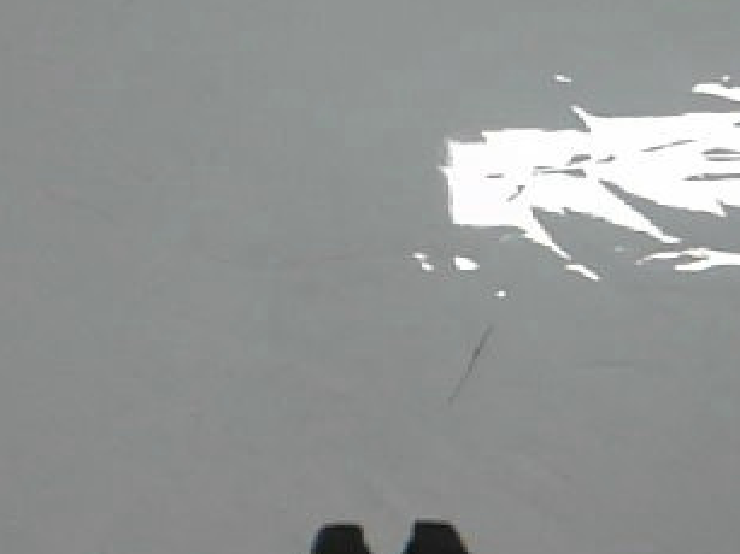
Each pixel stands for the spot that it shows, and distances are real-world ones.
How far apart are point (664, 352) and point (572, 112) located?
2.11 inches

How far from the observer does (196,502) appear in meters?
0.21

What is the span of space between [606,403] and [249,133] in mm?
88

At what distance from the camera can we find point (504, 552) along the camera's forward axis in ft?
0.66

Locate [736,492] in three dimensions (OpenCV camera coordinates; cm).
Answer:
(6.3, 3.7, 20.4)

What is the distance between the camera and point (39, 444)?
21.3 cm

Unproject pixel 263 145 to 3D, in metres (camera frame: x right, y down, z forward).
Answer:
(-0.021, -0.026, 0.238)

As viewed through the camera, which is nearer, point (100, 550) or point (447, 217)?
point (100, 550)

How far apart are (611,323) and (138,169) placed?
97 mm

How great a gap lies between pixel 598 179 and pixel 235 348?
78mm

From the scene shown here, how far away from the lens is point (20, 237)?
0.758 feet

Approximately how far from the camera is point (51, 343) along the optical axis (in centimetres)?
22.1

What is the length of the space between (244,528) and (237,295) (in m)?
0.04

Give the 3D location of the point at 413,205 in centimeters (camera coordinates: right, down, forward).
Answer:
(0.8, -1.4, 23.1)

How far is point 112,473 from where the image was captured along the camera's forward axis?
21.0 centimetres

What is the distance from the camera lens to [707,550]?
200 mm

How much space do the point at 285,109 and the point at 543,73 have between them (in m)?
0.05

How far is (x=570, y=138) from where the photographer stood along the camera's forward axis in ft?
0.78

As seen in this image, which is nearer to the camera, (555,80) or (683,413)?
(683,413)

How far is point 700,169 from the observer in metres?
0.23
